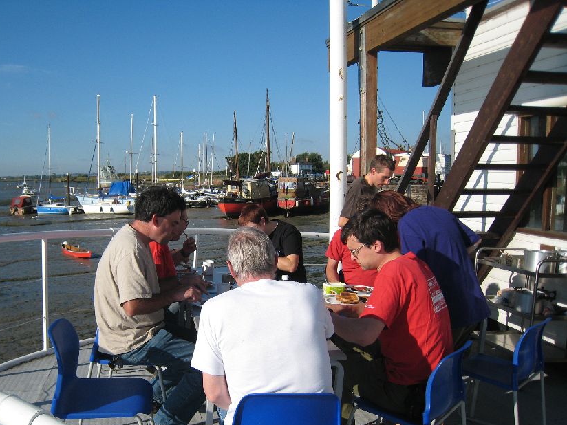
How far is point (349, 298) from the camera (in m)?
3.271
